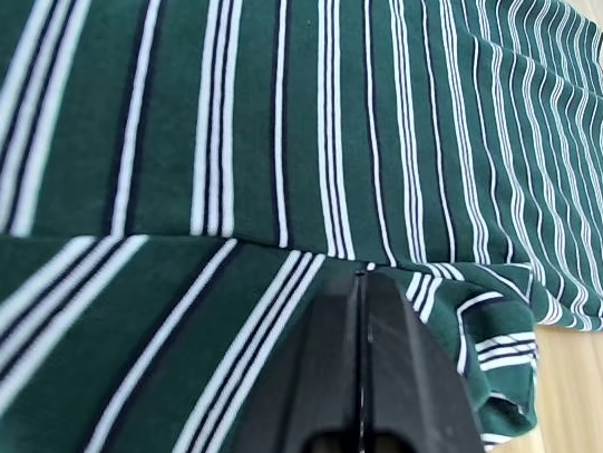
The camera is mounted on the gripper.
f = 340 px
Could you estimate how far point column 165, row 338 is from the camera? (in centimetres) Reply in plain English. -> Point column 165, row 338 sits 7.6 cm from the camera.
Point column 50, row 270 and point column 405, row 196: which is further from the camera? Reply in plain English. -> Measured from the camera, the farther of point column 50, row 270 and point column 405, row 196 is point column 405, row 196.
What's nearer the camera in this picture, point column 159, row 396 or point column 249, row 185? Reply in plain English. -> Comparing point column 159, row 396 with point column 249, row 185, the nearer to the camera is point column 159, row 396.
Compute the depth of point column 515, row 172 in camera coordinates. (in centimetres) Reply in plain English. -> Measured from the camera, point column 515, row 172 is 20.0 cm away.
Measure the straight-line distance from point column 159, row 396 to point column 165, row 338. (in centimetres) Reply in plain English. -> The Euclidean distance from point column 159, row 396 to point column 165, row 338 measures 1.2 cm.
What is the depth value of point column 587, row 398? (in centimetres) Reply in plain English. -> The depth of point column 587, row 398 is 16.5 cm.
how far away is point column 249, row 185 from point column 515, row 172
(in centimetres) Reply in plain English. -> Point column 515, row 172 and point column 249, row 185 are 17.3 cm apart.
